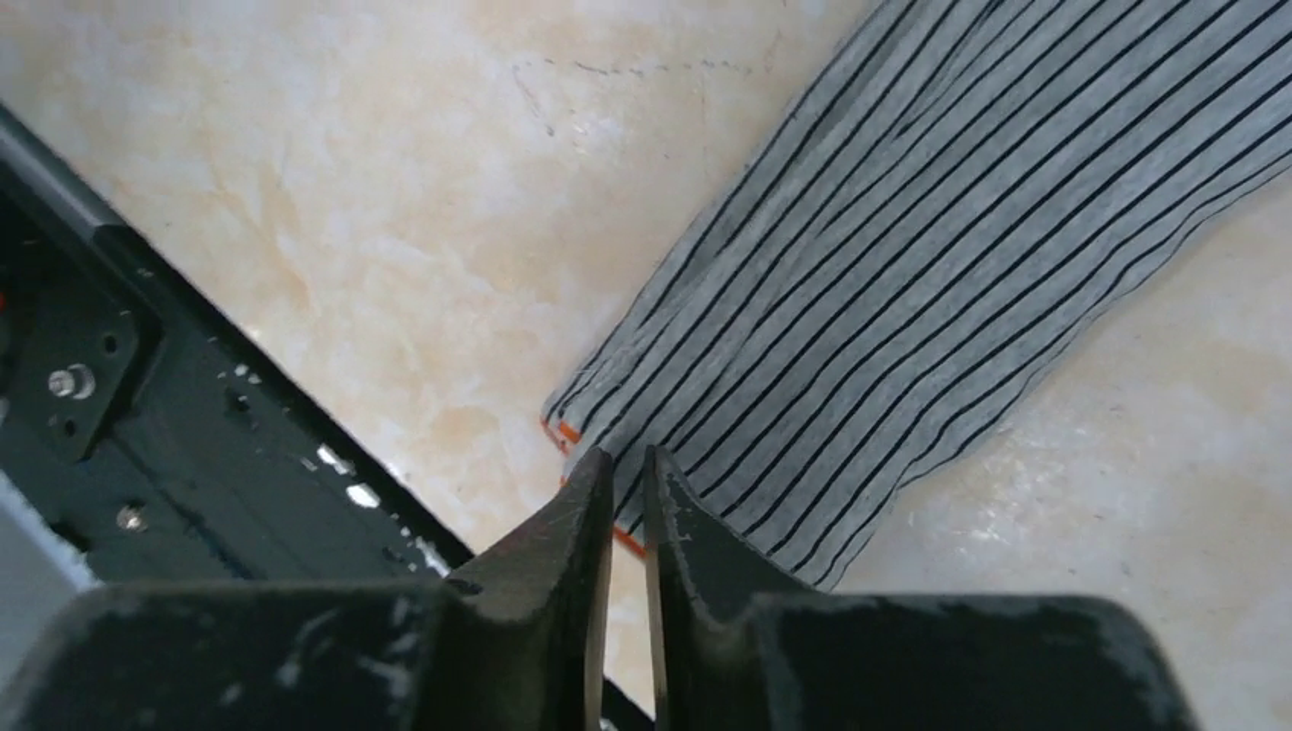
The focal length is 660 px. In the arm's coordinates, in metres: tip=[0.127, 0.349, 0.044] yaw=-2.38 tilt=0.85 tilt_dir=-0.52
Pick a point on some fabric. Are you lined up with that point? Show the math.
Fabric: at (1015, 143)
Where the gripper would land if it went straight down: (644, 451)
Error right in the picture ~ 0.080 m
Error up in the picture ~ 0.070 m
Picture right, in the arm's axes = (cos(yaw), sin(yaw)) = (cos(-2.38), sin(-2.38)) = (-0.724, -0.690)
Picture up, in the arm's axes = (-sin(yaw), cos(yaw)) = (0.690, -0.724)
Move = error right * picture right + error up * picture up = 0.080 * (-0.724, -0.690) + 0.070 * (0.690, -0.724) = (-0.010, -0.106) m
New position = tip + move = (0.127, 0.349) + (-0.010, -0.106) = (0.117, 0.243) m
Length of the move = sqrt((-0.010)**2 + (-0.106)**2) = 0.106 m
Lined up (within 0.02 m)? 0.106 >= 0.02, so no
